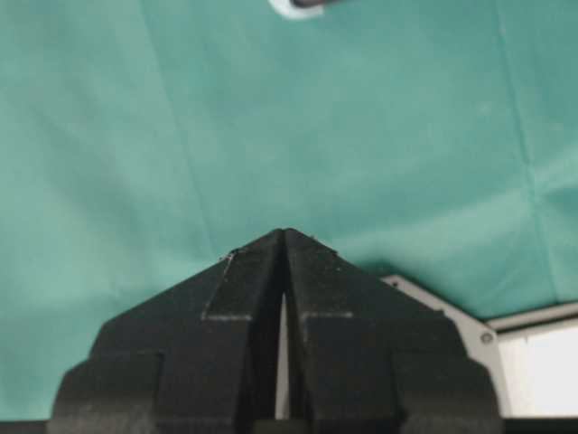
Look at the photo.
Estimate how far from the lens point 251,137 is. Around 43.2 centimetres.
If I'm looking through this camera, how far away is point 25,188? Around 45.5 centimetres.
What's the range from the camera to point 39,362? Around 48.3 centimetres.
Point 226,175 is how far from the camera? Around 43.9 centimetres.
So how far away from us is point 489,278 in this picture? Around 43.6 centimetres.
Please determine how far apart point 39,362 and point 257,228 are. Around 21.6 centimetres.
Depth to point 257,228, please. Around 44.5 centimetres.
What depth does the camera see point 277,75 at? Around 42.1 centimetres.
